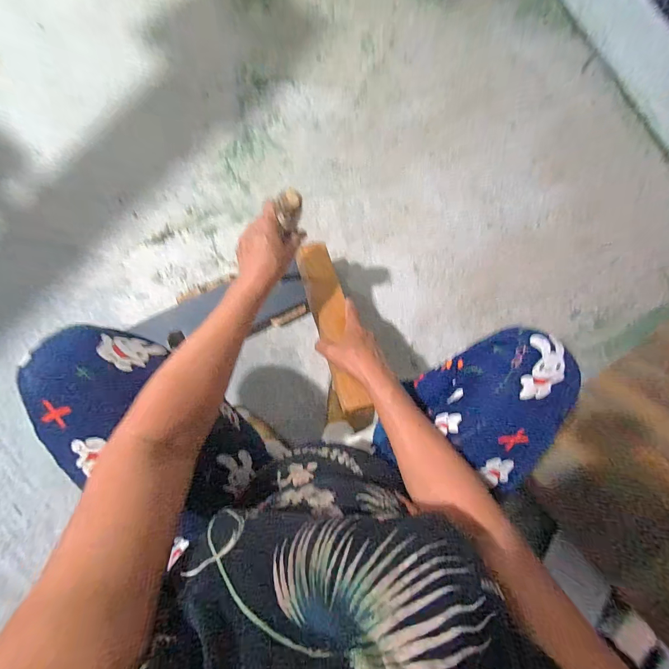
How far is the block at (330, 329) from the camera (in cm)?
52.2
